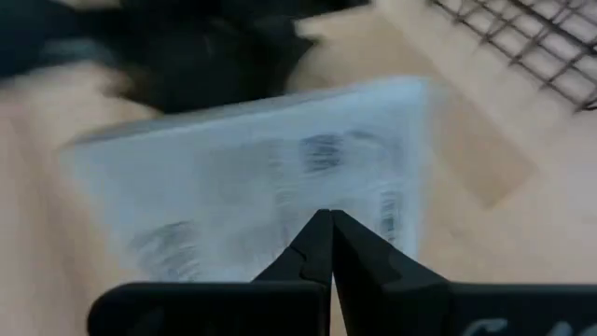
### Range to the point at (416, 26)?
Roughly 228 mm from the viewpoint.

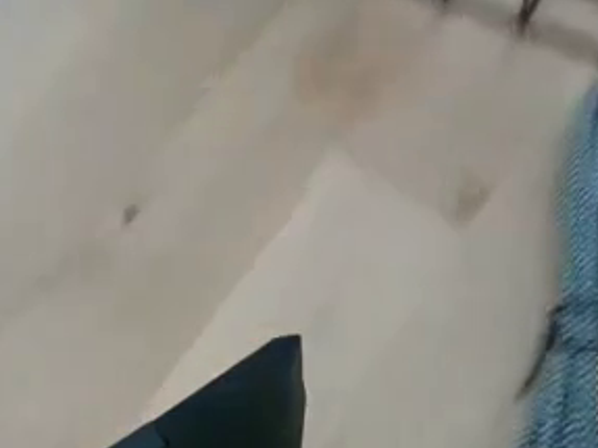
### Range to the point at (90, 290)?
Roughly 192 mm from the viewpoint.

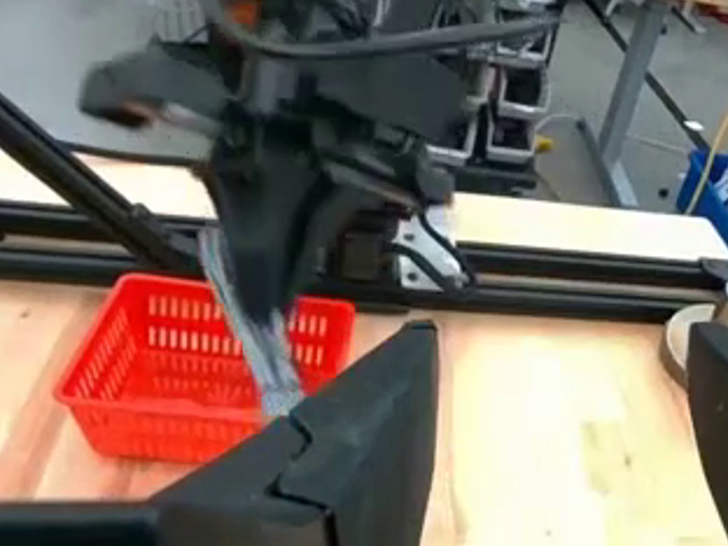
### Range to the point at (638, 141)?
Roughly 2906 mm from the viewpoint.

